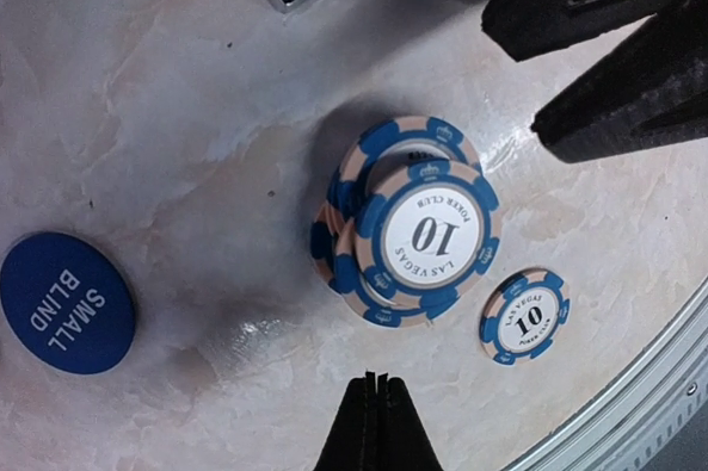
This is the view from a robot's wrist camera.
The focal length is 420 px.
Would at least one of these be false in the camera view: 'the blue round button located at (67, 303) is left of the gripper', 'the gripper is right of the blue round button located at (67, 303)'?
No.

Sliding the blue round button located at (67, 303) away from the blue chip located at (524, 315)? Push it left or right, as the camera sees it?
Left.

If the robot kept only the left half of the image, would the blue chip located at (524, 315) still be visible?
No.

